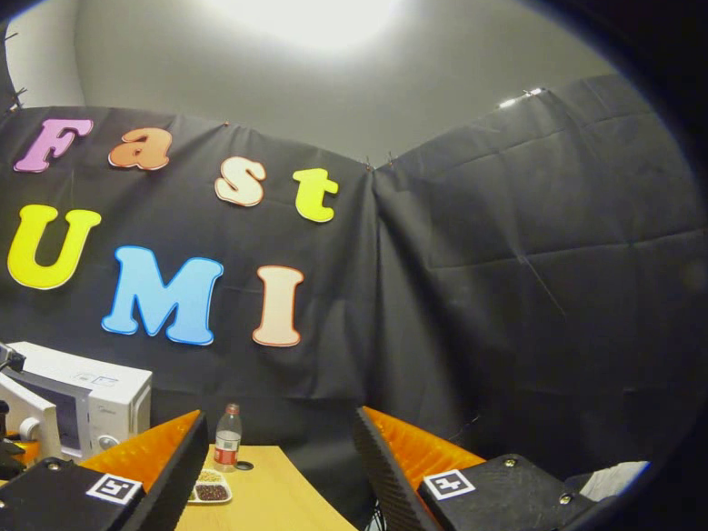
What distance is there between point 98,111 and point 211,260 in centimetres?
90.2

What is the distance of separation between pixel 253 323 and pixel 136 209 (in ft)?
1.925

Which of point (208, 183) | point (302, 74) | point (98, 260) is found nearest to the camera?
point (98, 260)

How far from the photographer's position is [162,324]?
717mm

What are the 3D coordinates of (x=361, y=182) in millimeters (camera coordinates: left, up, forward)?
(-49, 428, 1292)

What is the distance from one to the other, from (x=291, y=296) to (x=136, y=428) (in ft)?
2.258

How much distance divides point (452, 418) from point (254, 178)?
1.121 m

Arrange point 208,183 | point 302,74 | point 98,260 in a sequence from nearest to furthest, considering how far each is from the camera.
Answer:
point 98,260
point 208,183
point 302,74

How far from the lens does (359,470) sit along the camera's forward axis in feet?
2.642

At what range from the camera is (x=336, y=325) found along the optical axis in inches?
40.14

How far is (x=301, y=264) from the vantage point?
3.405 ft

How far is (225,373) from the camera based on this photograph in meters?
0.793

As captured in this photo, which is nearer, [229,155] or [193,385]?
[193,385]

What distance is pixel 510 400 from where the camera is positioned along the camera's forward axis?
0.582m

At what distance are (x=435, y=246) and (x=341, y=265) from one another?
0.374 metres

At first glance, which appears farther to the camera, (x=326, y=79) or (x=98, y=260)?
(x=326, y=79)

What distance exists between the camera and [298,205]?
3.573 ft

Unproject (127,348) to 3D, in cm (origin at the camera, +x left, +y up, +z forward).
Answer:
(65.3, -27.4, 63.3)

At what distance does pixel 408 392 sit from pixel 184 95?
1.998 metres

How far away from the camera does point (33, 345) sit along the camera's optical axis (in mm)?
424

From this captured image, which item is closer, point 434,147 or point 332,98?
point 434,147

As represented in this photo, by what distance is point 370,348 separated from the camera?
99.6 cm

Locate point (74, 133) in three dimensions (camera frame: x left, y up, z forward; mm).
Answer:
(971, 632, 604)
